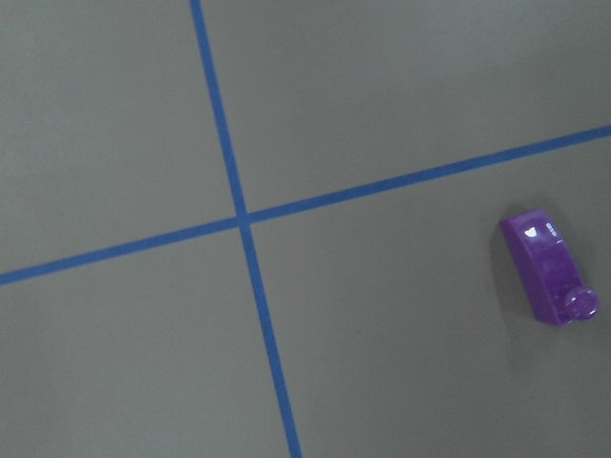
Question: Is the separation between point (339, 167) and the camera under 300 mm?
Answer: No

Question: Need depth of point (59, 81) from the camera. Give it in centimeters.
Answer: 42.0 cm

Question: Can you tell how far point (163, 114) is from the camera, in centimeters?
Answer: 41.6 cm

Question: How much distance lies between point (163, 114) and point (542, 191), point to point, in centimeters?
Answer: 35.8 cm

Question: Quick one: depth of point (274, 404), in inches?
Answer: 15.2 in

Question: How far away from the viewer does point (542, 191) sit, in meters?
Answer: 0.406 m

